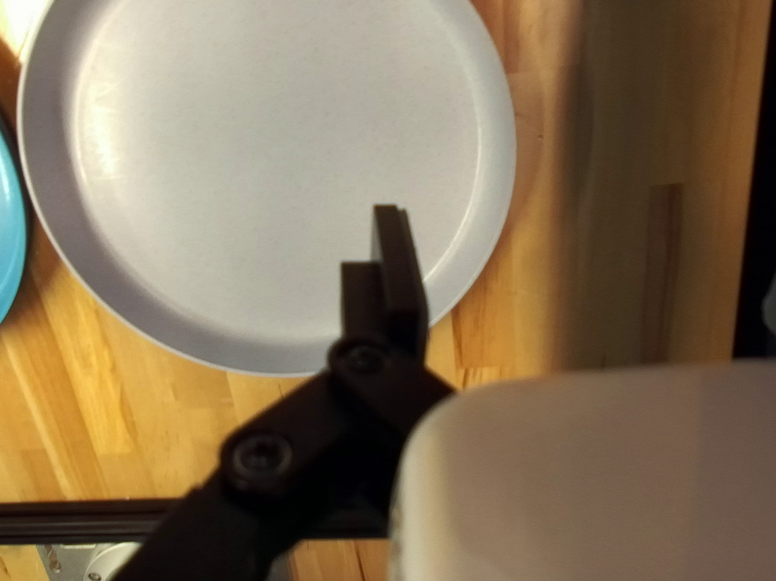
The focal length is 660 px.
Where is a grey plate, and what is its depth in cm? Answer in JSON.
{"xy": [264, 86], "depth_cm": 33.5}
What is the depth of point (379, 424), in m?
0.095
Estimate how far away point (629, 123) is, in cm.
32.8
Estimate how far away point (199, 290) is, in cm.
38.8
